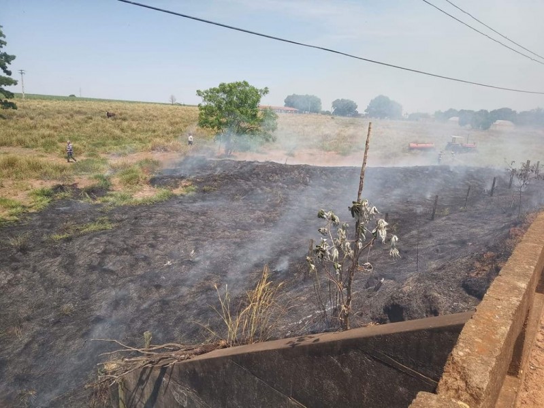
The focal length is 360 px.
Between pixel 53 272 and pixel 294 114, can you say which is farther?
pixel 294 114

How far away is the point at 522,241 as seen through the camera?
353 centimetres

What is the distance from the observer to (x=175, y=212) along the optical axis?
43.4 ft

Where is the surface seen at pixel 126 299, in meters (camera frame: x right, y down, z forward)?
(-3.22, 2.10, 8.02)

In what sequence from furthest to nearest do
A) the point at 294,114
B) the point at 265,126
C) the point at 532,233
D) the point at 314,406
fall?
the point at 294,114 > the point at 265,126 > the point at 532,233 > the point at 314,406

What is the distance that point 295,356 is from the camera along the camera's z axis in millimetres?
3153

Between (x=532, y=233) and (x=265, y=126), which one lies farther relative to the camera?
(x=265, y=126)

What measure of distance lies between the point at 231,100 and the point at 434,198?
1307 cm

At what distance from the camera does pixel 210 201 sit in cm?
1518

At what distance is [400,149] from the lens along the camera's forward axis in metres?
34.3

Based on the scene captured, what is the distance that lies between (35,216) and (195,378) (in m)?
11.3

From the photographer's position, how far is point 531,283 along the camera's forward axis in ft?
8.77

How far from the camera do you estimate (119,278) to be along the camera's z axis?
29.1 feet

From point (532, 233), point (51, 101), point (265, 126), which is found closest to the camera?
point (532, 233)

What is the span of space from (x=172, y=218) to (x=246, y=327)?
6.98 m

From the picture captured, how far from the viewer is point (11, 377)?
5.94 meters

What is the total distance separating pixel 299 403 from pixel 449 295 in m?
3.40

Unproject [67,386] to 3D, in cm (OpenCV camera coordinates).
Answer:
(-325, 289, 576)

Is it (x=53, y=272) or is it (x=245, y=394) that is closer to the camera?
(x=245, y=394)

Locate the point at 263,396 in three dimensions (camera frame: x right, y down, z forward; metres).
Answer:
(-0.08, 1.80, 3.41)

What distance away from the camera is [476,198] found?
16683mm

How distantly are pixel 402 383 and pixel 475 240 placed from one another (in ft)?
26.2

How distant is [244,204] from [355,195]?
208 inches
